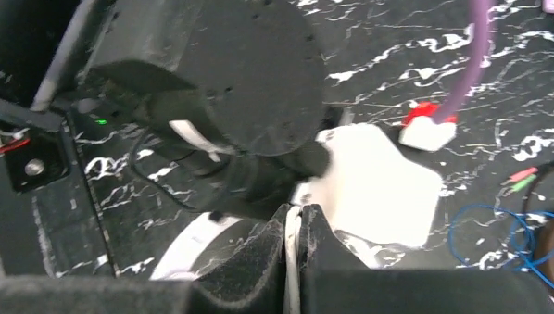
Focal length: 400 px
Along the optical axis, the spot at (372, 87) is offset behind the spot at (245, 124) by 15 inches.
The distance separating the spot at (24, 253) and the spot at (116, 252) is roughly 4 inches.
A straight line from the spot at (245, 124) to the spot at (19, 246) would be 19 inches long.
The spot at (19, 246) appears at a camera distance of 20 inches.
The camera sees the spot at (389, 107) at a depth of 20 inches.
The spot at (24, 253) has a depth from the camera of 20 inches.
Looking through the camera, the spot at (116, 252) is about 20 inches away.
